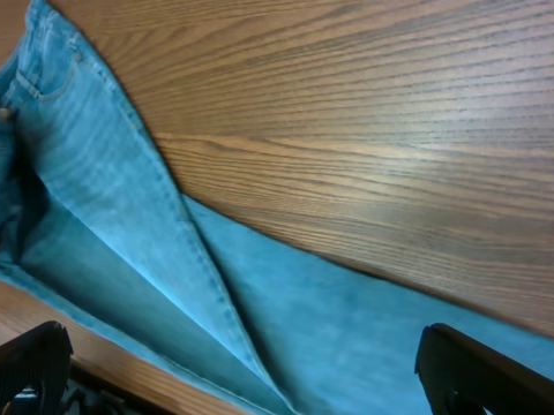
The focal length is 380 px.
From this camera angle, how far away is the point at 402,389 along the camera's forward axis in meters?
0.36

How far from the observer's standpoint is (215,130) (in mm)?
406

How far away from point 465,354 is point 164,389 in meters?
0.50

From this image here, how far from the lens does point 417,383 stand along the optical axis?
0.35 meters

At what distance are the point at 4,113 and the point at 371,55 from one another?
1.750 ft

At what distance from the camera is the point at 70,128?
1.604 ft

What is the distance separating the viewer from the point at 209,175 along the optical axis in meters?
0.42

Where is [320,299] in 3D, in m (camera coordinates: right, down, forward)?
(0.042, 0.092, 0.381)

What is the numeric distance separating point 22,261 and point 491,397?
66.7cm

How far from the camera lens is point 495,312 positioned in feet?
1.05

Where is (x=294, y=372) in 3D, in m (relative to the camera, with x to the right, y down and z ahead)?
(0.018, 0.177, 0.402)

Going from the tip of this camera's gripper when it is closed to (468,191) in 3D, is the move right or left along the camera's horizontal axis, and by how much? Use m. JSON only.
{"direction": "right", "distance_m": 0.163}

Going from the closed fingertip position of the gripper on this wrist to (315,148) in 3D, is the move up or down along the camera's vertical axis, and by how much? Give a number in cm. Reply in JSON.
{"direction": "up", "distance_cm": 9.1}

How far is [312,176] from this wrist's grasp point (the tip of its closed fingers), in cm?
28.4

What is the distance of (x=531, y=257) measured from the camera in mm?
306

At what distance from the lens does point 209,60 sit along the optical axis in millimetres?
398

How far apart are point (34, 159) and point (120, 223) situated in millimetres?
196

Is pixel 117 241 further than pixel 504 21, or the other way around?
pixel 117 241

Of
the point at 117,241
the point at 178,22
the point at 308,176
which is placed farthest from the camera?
the point at 117,241

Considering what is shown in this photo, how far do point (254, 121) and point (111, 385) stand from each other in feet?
1.46

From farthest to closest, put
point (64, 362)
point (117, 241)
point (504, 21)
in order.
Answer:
point (117, 241) → point (504, 21) → point (64, 362)

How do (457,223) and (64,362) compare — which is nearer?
(64,362)

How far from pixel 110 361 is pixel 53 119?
0.36 m

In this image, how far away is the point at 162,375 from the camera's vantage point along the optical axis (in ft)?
1.60

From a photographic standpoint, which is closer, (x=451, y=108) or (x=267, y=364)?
(x=451, y=108)

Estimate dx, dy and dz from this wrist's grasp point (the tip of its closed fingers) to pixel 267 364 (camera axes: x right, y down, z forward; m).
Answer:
(-0.003, 0.140, 0.321)

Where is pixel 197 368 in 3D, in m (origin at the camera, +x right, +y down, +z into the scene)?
(-0.099, 0.200, 0.457)
